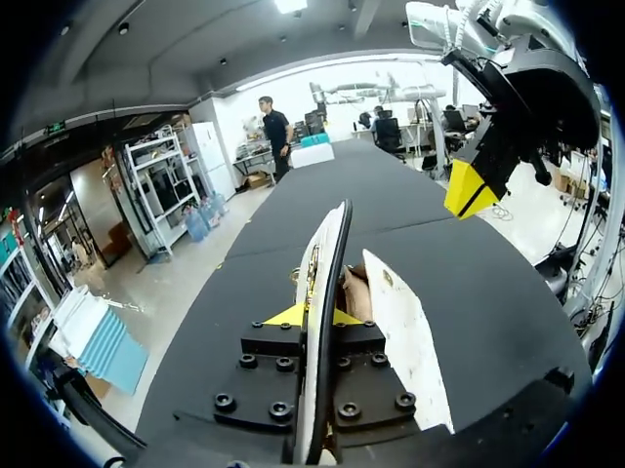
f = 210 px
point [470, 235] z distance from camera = 35cm
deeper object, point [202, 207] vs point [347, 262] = point [202, 207]
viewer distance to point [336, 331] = 8cm
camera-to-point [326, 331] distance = 8cm
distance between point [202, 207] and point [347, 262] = 351cm
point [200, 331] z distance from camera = 32cm
